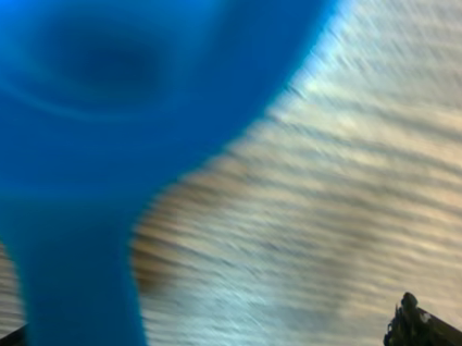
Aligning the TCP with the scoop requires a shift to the left.
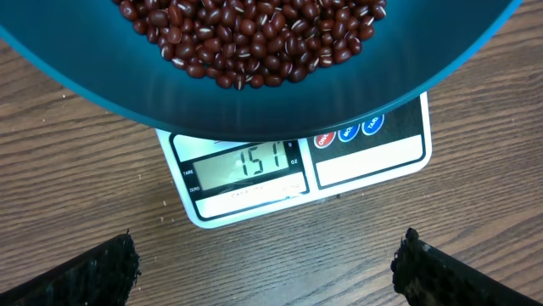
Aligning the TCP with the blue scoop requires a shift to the left.
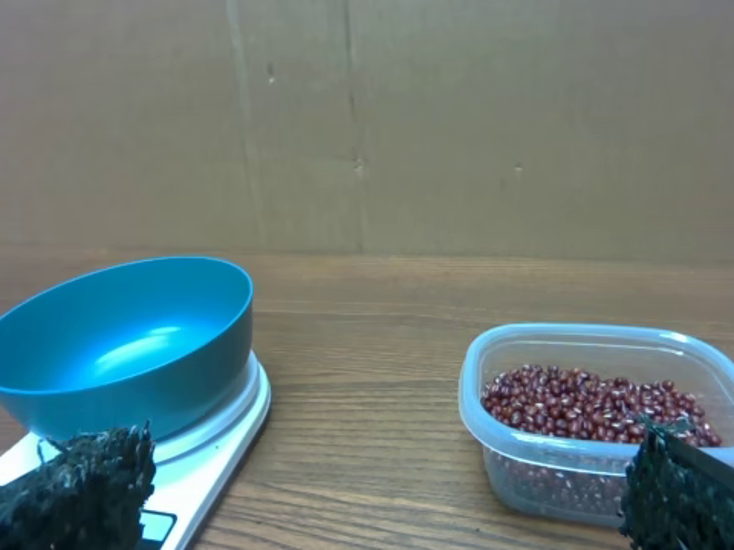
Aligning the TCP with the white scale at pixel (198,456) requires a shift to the left.
